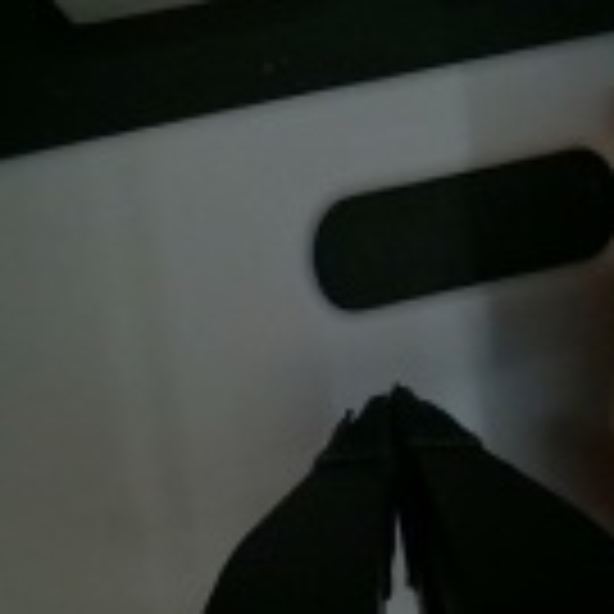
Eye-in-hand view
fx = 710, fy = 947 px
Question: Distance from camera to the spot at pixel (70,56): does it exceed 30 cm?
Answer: no

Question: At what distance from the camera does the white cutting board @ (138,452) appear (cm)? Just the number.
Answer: 19.5

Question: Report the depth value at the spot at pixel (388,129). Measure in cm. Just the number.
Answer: 19.1

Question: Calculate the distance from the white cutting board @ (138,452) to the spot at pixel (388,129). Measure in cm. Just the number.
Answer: 9.4

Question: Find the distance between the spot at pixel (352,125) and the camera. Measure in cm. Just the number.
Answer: 19.1

